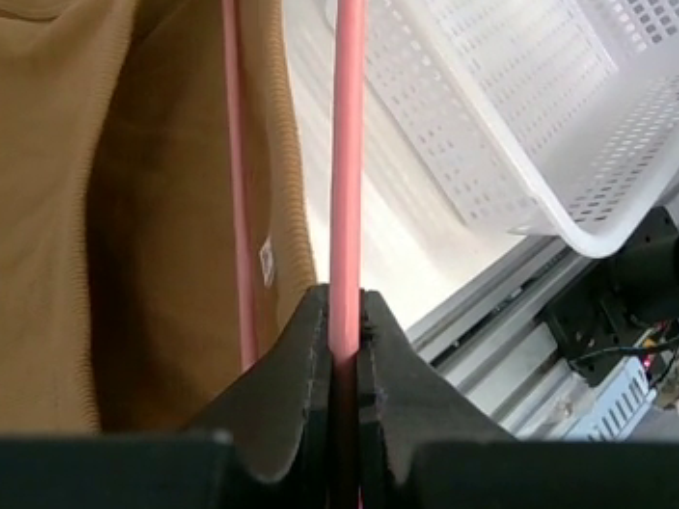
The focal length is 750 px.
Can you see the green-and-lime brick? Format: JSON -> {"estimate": false}
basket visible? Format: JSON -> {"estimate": true}
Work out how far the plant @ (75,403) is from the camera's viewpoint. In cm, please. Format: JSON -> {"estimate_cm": null}
